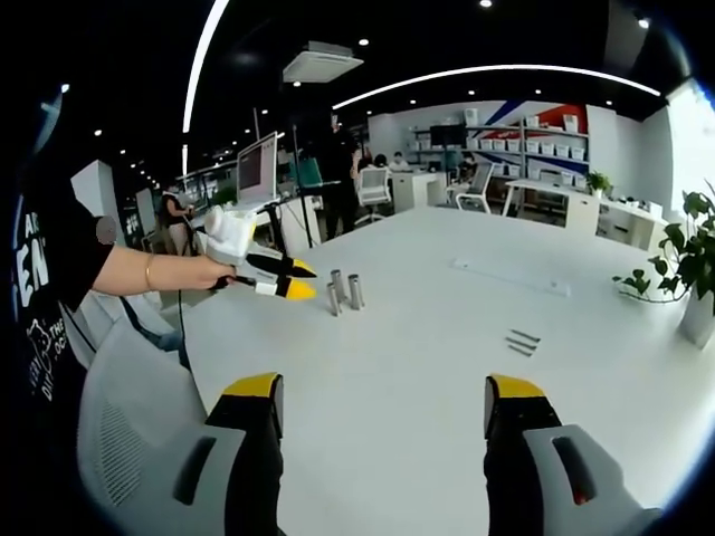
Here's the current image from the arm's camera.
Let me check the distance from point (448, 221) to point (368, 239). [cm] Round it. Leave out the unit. 35
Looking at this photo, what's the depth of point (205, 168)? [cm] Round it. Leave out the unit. 395
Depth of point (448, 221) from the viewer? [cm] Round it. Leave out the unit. 91
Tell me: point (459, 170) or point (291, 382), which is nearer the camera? point (291, 382)
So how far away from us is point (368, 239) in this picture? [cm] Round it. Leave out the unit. 79
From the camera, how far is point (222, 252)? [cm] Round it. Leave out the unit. 28
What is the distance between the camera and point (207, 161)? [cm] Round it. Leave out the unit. 397
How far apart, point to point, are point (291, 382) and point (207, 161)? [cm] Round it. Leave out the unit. 585
